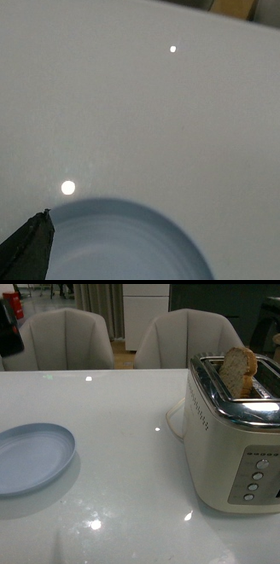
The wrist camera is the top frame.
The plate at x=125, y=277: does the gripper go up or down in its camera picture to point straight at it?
Down
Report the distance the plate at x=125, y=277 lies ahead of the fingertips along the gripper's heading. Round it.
5 inches
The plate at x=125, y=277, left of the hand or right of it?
Left
